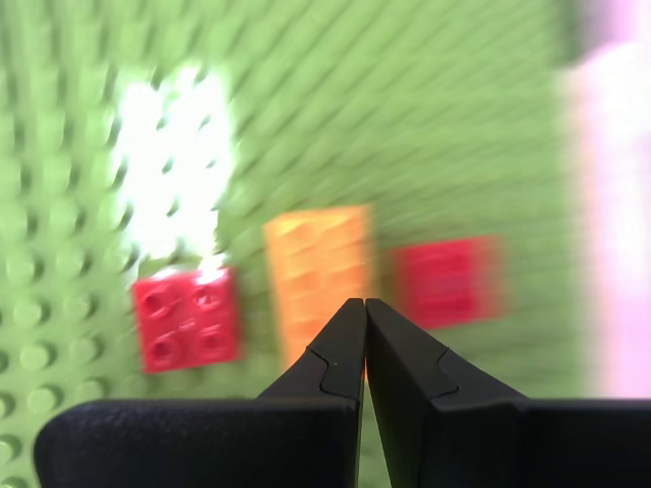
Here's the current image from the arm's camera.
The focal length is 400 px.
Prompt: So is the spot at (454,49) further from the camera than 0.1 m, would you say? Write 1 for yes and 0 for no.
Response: 1

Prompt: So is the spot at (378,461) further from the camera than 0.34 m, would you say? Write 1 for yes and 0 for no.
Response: 0

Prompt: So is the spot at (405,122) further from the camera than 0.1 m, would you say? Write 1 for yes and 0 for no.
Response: 1

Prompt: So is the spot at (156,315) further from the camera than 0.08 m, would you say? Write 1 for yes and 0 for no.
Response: 1

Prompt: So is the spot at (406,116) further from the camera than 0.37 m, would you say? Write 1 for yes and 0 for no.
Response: 0

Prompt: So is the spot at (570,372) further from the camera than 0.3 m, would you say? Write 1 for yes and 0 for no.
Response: 0

